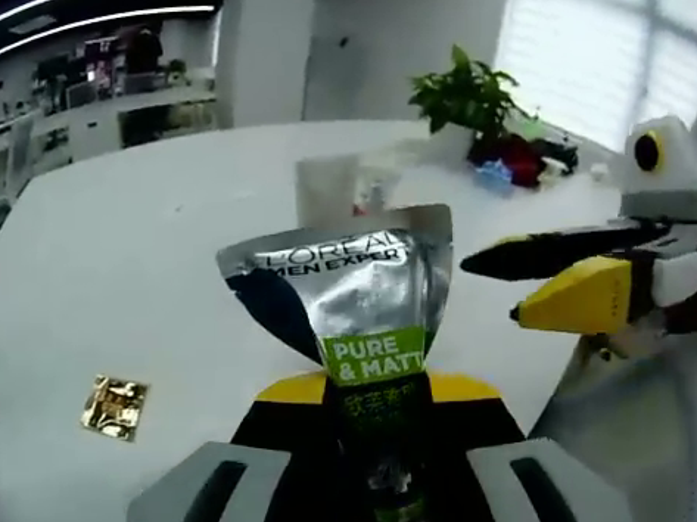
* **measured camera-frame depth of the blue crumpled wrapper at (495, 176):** 767 millimetres
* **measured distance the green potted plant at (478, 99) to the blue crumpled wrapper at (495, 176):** 283 millimetres
